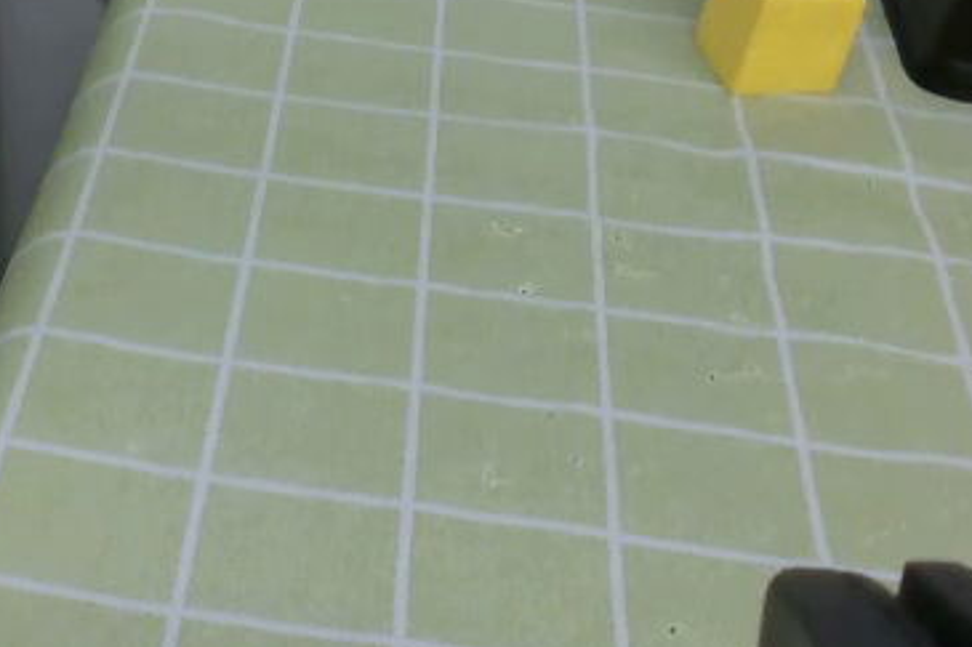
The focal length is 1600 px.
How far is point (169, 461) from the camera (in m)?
0.393
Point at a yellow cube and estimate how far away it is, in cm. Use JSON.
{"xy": [784, 11], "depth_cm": 52.3}
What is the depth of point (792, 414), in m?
0.420
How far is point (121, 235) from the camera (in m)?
0.462
